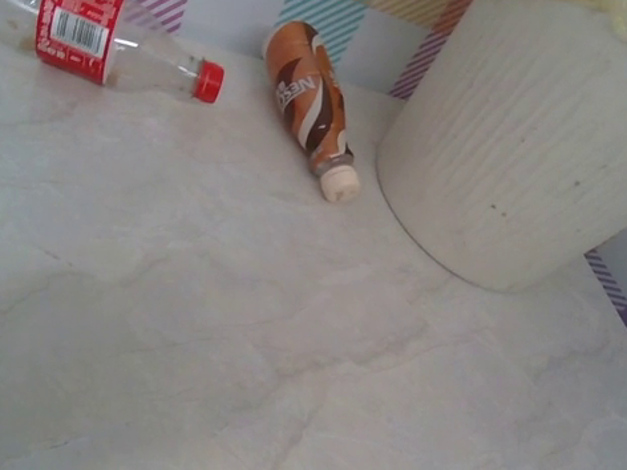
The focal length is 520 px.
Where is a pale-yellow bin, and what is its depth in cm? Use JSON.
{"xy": [539, 140], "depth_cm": 37.2}
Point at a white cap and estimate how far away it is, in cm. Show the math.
Location: (340, 183)
Edges: (325, 192), (358, 175)
Span in pixels = sqrt((358 - 325)^2 + (192 - 175)^2) = 37 px
Real span: about 3.1 cm
Distance = focal length * real span / span in pixels = 520 * 3.1 / 37 = 43.6 cm
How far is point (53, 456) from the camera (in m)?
0.25
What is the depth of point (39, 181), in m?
0.33
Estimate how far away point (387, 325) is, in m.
0.41
